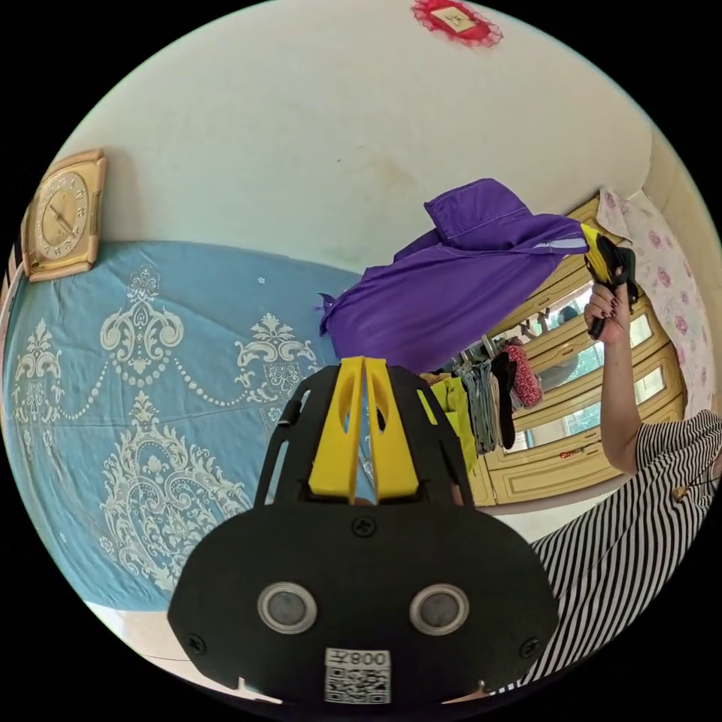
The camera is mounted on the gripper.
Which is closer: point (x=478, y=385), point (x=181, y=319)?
point (x=181, y=319)
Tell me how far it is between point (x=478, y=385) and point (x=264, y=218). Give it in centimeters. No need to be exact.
101 cm
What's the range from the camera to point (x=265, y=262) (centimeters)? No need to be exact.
65 cm
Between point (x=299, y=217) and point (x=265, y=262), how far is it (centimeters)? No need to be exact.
20 cm
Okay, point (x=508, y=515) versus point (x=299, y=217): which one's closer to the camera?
point (x=299, y=217)
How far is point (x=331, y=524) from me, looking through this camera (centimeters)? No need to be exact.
5 cm
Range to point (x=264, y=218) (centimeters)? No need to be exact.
55 cm
